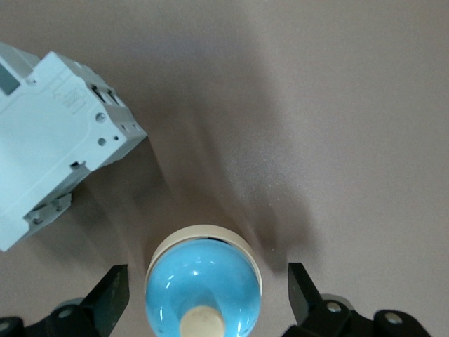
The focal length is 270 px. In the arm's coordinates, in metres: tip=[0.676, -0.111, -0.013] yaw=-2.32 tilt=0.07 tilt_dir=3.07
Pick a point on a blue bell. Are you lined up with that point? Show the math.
Blue bell: pixel (203, 288)
Going straight down, the gripper lands at: (208, 268)
Error right in the picture ≈ -0.002 m
Error up in the picture ≈ 0.014 m, after correcting for the viewing angle (in raw pixels, the point is below the landing spot)
Picture right, in the arm's axes = (cos(yaw), sin(yaw)) = (cos(-2.32), sin(-2.32)) = (-0.681, -0.732)
Picture up, in the arm's axes = (-sin(yaw), cos(yaw)) = (0.732, -0.681)
Move = error right * picture right + error up * picture up = -0.002 * (-0.681, -0.732) + 0.014 * (0.732, -0.681) = (0.012, -0.008) m
New position = tip + move = (0.676, -0.111) + (0.012, -0.008) = (0.688, -0.119) m
Length of the move = sqrt(0.012^2 + (-0.008)^2) = 0.014 m
Lined up (within 0.02 m)? 0.014 < 0.02, so yes
